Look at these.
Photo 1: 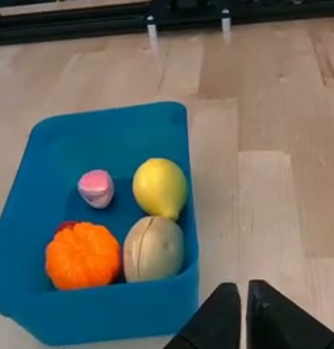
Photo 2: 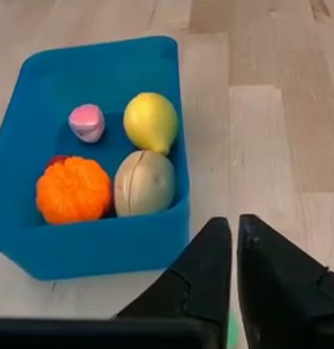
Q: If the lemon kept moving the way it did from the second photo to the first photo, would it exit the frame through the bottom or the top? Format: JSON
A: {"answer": "the bottom"}
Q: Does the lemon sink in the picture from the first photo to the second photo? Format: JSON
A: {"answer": "no"}
